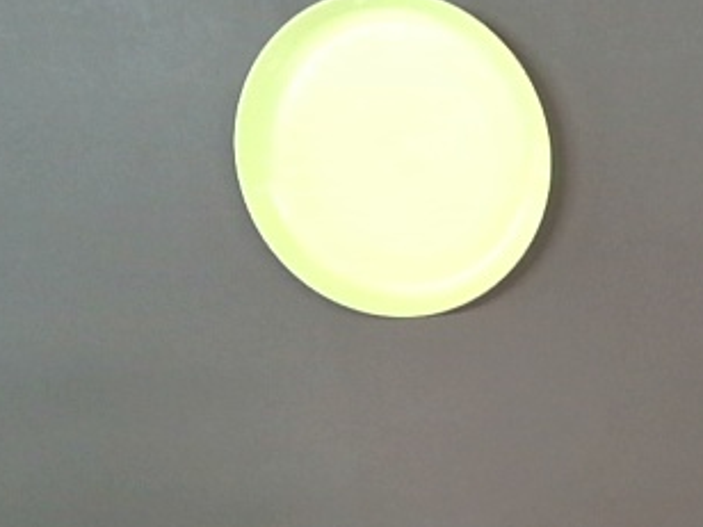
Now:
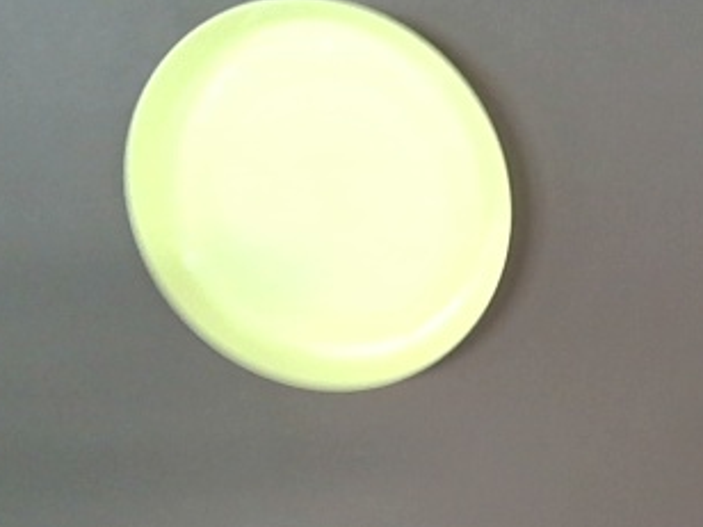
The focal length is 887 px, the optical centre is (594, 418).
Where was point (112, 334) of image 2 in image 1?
[211, 278]
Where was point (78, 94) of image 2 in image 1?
[195, 74]
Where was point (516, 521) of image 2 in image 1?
[552, 441]
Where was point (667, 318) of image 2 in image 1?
[680, 257]
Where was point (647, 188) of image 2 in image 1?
[662, 145]
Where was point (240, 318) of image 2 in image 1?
[321, 261]
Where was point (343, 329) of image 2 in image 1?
[407, 270]
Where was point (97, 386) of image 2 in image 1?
[195, 325]
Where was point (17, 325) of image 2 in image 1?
[130, 271]
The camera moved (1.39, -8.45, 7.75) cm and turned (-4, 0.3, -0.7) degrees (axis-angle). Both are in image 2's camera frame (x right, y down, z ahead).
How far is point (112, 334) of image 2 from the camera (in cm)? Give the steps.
Same point in image 1: (211, 278)
Lens distortion: small
Corrected for the turn = (211, 278) rotated by (4, -0.3, 0.7) degrees = (202, 209)
Shift in y = 209 − 334 = -125 px
Pixels from centre = 209 − 418 = -209 px
Depth = (focal length × move down − pixels from centre × move ahead) / shift = (887 × (-8.45) − (-209) × 7.75) / (-125) = (-7495.15 − (-1619.75)) / (-125) = -5875.4 / (-125) = 47.0 cm
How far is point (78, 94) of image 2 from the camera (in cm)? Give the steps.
Same point in image 1: (195, 74)
Lens distortion: small
Corrected for the turn = (195, 74) rotated by (4, -0.3, 0.7) degrees = (182, -5)
Shift in x = 182 − 78 = 104 px
Pixels from centre = 182 − 594 = -412 px
Depth = (focal length × move right − pixels from centre × move ahead) / shift = (887 × 1.39 − (-412) × 7.75) / 104 = (1232.93 − (-3193)) / 104 = 4425.93 / 104 = 42.6 cm
